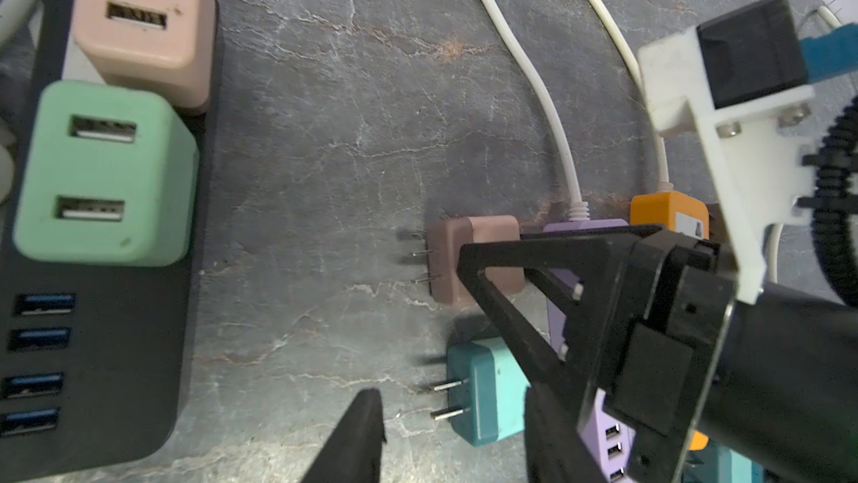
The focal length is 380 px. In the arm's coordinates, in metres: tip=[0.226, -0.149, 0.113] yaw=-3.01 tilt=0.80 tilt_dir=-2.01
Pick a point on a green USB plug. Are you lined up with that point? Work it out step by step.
Green USB plug: at (106, 198)
Going straight down, the gripper lands at: (443, 414)
Offset right in the picture ≈ -0.075 m
Offset up in the picture ≈ 0.048 m
Picture right, in the arm's axes = (cos(yaw), sin(yaw)) = (cos(-3.01), sin(-3.01)) = (-0.991, -0.131)
Picture up, in the arm's axes = (-sin(yaw), cos(yaw)) = (0.131, -0.991)
Move = offset right · picture right + offset up · picture up = -0.075 · (-0.991, -0.131) + 0.048 · (0.131, -0.991) = (0.081, -0.038) m
Target = tip + move = (0.226, -0.149) + (0.081, -0.038) = (0.307, -0.187) m
Distance to move = √(0.081² + (-0.038)²) = 0.089 m
Lined up (within 0.02 m)? 0.089 ≥ 0.02, so no
